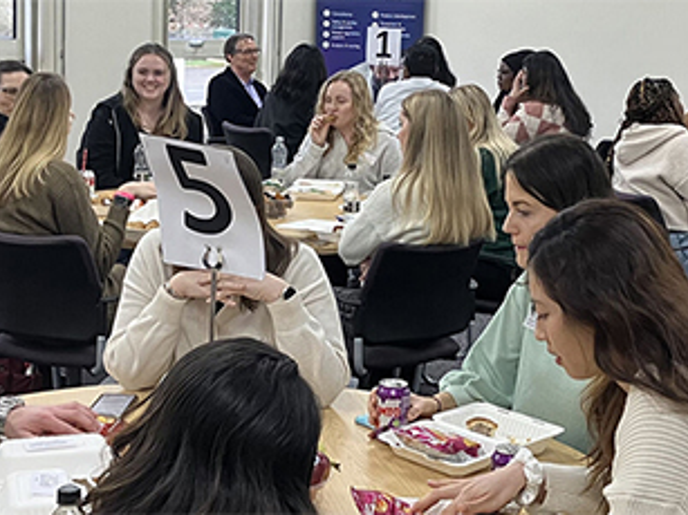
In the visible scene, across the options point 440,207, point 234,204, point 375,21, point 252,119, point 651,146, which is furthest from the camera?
point 375,21

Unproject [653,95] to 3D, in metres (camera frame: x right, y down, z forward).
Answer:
(1.22, -0.64, 5.32)

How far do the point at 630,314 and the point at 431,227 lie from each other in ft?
7.86

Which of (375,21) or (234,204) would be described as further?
(375,21)

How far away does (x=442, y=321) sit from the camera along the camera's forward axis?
14.1 feet

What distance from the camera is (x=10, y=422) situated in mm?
2486

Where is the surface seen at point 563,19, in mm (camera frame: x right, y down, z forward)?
(1547, -1681, 9494)

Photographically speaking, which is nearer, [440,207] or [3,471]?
[3,471]

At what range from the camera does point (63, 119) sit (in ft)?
14.9

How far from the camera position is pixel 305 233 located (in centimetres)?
483

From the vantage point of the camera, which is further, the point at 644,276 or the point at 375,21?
the point at 375,21

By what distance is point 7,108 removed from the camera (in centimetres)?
579

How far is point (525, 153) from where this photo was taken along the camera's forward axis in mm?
3138

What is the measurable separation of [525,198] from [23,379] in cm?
207

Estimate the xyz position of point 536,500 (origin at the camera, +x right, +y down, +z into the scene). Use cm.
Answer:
(32, 41, 226)

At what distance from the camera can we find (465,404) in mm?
2894

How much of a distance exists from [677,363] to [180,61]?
8.11m

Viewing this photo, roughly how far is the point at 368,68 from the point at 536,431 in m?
7.66

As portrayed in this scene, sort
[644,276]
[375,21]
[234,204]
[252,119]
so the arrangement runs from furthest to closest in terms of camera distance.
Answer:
[375,21] → [252,119] → [234,204] → [644,276]

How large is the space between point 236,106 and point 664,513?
6593 millimetres

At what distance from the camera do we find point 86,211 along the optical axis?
14.7 ft

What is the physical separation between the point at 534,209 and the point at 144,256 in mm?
889

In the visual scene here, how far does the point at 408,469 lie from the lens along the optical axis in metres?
2.44
